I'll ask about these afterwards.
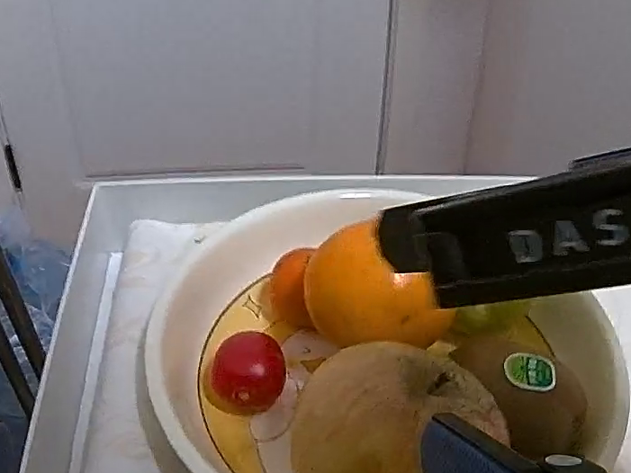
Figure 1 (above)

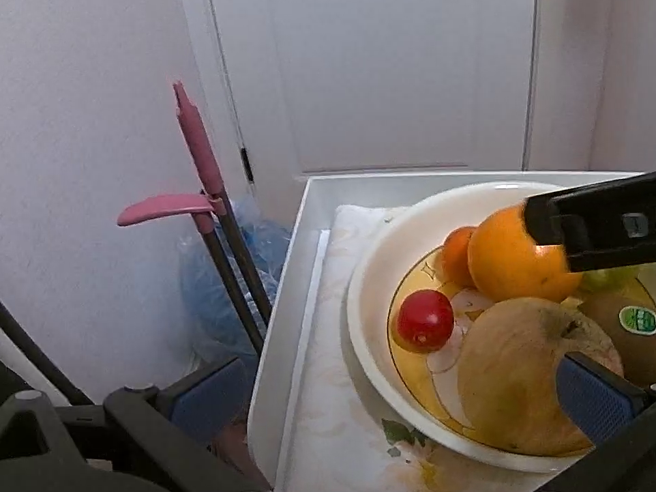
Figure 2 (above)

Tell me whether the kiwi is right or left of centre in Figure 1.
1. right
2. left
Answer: 1
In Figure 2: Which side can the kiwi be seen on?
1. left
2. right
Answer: 2
